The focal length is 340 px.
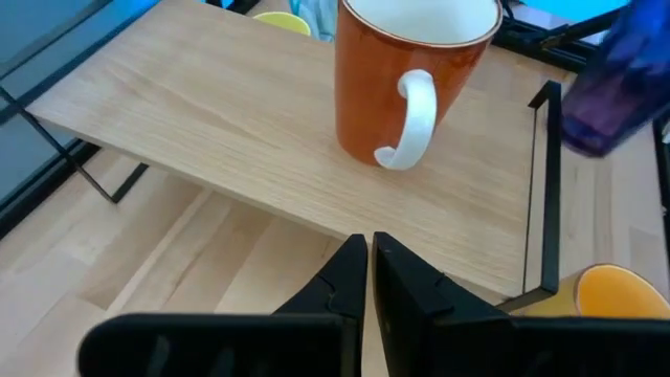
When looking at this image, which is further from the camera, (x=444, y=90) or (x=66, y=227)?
(x=66, y=227)

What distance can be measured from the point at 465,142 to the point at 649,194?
1.274 feet

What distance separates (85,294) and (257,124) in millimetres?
251

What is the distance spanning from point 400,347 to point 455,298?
20 mm

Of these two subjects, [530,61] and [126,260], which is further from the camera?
[530,61]

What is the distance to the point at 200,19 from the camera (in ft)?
1.15

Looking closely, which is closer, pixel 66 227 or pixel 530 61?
pixel 66 227

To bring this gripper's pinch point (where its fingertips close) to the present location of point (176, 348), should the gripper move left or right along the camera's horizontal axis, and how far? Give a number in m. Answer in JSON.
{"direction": "left", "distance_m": 0.027}

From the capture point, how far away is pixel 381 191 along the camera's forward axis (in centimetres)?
26.1

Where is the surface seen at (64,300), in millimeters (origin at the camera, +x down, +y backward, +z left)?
(107, -332, 272)

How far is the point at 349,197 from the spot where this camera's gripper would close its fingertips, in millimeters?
147

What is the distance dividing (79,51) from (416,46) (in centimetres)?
29.7

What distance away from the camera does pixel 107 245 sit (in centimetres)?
36.5

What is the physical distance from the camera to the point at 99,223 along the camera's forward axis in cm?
37.6

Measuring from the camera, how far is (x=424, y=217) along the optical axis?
0.25m

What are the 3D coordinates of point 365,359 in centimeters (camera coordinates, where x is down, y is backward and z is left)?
(16.5, -33.2, -2.7)

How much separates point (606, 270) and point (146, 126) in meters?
0.41

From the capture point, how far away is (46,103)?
0.27 m

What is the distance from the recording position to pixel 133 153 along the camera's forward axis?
26.1 cm

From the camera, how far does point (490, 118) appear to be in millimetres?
318

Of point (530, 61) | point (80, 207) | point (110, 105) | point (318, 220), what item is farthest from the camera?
point (530, 61)

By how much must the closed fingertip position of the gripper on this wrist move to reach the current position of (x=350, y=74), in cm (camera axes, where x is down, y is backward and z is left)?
(-9.1, -10.0, 0.3)

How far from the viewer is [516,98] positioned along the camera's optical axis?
55.3 centimetres

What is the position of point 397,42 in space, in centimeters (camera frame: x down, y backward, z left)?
(-7.6, -17.1, -3.0)

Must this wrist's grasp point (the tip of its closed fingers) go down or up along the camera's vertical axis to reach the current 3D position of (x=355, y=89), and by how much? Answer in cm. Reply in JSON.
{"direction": "up", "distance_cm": 8.4}

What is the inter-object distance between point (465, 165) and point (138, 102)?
0.28m

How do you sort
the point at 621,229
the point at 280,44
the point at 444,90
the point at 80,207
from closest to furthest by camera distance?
the point at 444,90
the point at 280,44
the point at 80,207
the point at 621,229
